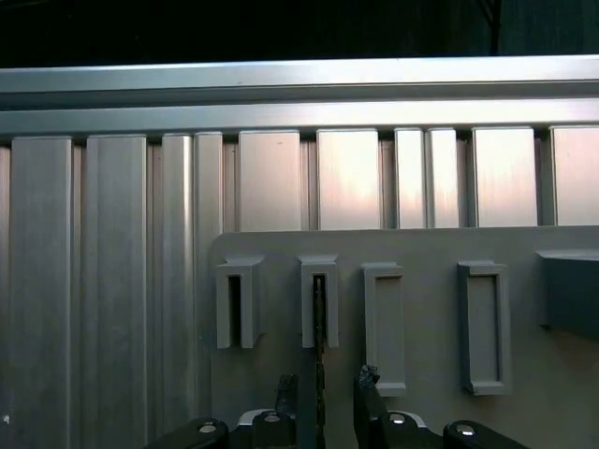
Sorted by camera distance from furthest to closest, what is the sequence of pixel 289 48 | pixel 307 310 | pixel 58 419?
pixel 289 48
pixel 58 419
pixel 307 310

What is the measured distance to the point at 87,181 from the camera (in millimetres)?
191

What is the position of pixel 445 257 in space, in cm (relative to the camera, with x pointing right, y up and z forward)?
(7.2, -1.4, 17.9)

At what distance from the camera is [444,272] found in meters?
0.179

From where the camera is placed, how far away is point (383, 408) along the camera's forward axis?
0.125m

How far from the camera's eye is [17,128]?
0.625 ft

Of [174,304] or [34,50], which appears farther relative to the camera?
[34,50]

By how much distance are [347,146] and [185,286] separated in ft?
0.356

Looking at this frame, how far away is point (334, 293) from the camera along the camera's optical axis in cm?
16.0

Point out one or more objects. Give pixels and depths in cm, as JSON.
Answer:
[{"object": "slotted grey holder block", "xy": [307, 304], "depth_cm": 16.2}]

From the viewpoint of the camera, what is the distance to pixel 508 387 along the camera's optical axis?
0.543 feet

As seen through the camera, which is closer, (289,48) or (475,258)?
(475,258)

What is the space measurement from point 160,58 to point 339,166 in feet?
3.373

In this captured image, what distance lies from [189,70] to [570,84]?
196 millimetres

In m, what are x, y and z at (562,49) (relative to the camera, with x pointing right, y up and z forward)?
(0.749, 0.511, 1.037)

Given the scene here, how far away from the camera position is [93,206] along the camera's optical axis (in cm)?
19.0

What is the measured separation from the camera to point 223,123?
0.190 m

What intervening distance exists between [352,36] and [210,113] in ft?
3.214
